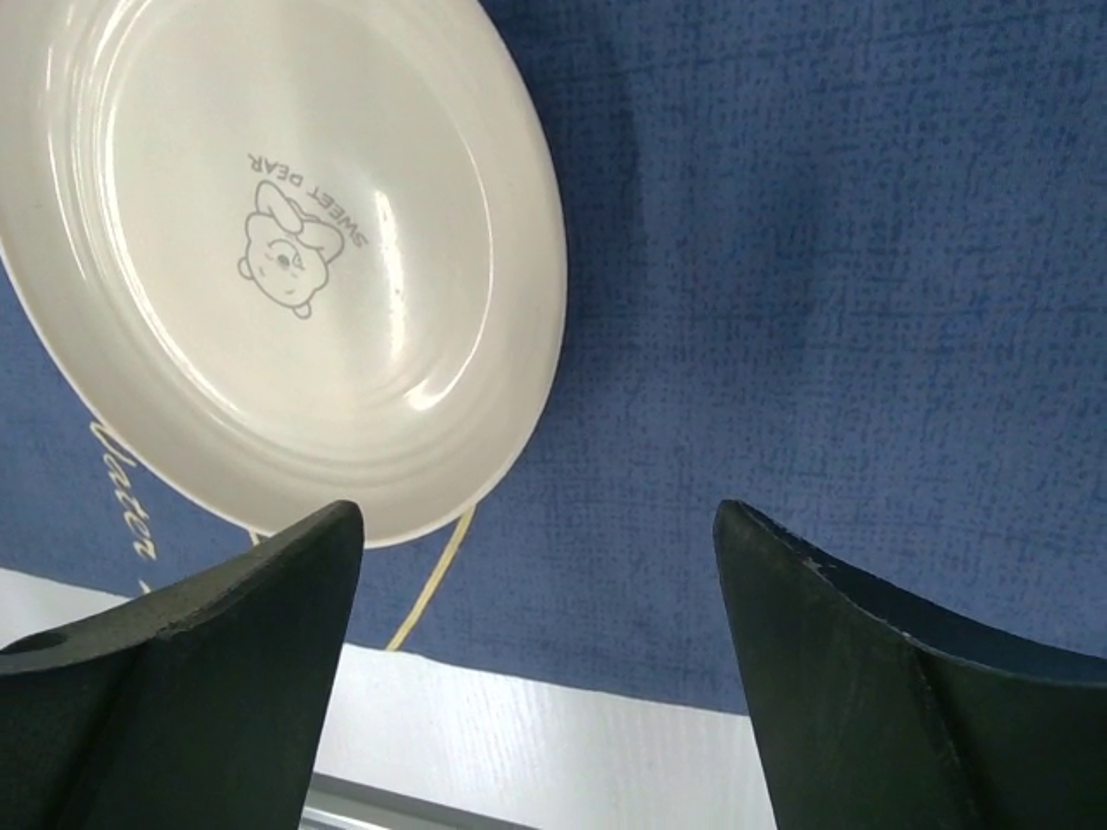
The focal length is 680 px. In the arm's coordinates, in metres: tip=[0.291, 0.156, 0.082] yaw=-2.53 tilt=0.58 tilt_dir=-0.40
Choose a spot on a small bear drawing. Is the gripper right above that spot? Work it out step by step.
Small bear drawing: at (294, 246)
Going straight down, the gripper lands at: (608, 410)
Error right in the picture ~ -0.104 m
Error up in the picture ~ 0.044 m
Picture right, in the arm's axes = (cos(yaw), sin(yaw)) = (cos(-2.53), sin(-2.53)) = (-0.819, -0.574)
Picture up, in the arm's axes = (-sin(yaw), cos(yaw)) = (0.574, -0.819)
Move = error right * picture right + error up * picture up = -0.104 * (-0.819, -0.574) + 0.044 * (0.574, -0.819) = (0.110, 0.024) m
New position = tip + move = (0.291, 0.156) + (0.110, 0.024) = (0.401, 0.180) m
Length of the move = sqrt(0.110**2 + 0.024**2) = 0.113 m
Lined up (within 0.02 m)? 0.113 >= 0.02, so no
